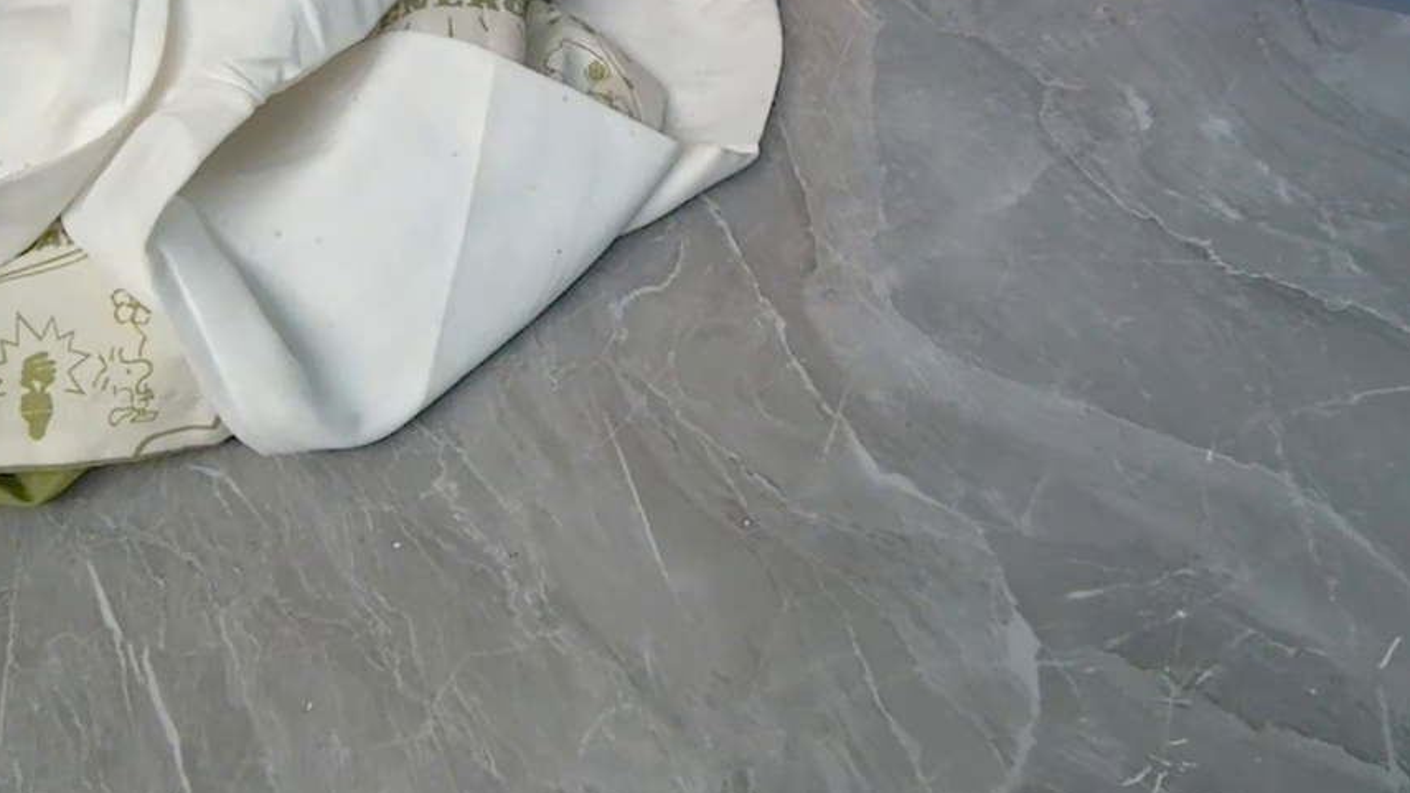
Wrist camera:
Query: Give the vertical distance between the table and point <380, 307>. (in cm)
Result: 3.6 cm
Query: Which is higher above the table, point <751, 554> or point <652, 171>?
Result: point <652, 171>
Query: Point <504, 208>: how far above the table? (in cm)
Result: 4.1 cm
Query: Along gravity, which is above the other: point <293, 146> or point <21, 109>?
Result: point <21, 109>
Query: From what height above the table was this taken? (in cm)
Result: 32.8 cm
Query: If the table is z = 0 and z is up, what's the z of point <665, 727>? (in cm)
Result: 0.0 cm
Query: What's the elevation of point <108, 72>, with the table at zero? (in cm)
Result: 9.9 cm
